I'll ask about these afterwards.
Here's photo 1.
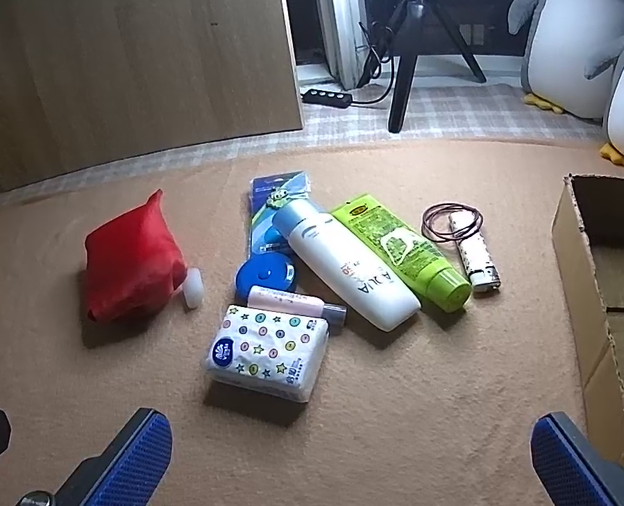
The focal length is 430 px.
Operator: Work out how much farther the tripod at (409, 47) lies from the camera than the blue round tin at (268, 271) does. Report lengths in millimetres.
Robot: about 100 millimetres
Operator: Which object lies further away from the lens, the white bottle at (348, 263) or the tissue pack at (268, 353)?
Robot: the white bottle
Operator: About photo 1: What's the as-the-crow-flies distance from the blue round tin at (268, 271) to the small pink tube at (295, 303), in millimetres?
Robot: about 50 millimetres
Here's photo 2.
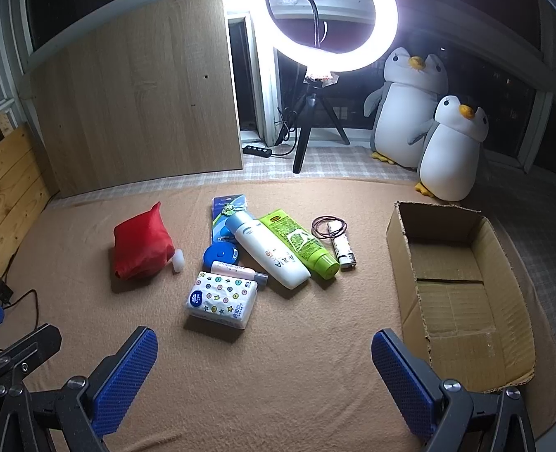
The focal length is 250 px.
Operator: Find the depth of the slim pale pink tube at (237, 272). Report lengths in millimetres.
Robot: about 311 millimetres
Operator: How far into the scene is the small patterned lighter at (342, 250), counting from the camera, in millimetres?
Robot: about 344 millimetres
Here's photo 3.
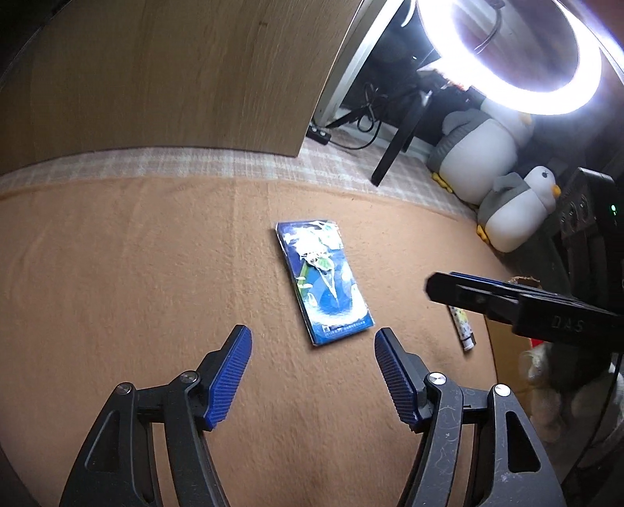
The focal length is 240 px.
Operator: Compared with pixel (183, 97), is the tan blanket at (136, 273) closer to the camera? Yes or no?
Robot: yes
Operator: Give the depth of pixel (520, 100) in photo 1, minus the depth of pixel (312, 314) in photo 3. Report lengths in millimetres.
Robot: 325 millimetres
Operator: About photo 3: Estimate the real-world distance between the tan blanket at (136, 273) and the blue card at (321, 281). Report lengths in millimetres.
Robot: about 150 millimetres
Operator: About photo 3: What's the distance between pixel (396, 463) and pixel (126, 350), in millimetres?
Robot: about 232 millimetres
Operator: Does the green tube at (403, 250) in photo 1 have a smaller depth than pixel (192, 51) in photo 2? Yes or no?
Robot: yes
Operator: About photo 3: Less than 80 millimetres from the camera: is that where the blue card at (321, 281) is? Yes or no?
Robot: no
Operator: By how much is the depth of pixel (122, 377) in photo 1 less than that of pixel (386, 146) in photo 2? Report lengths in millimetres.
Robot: 197 millimetres
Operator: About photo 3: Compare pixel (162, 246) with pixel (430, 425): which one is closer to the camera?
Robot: pixel (430, 425)
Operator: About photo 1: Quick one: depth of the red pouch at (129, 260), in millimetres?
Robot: about 347 millimetres
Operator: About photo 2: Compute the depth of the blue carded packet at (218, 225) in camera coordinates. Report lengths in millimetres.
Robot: about 399 millimetres
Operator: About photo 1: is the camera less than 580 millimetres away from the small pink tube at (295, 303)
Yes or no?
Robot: yes
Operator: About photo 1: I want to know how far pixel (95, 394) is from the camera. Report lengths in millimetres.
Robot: about 312 millimetres
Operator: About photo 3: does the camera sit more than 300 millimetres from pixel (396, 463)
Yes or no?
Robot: no
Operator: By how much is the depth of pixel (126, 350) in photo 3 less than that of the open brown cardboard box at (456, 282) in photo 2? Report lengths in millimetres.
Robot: 176 millimetres
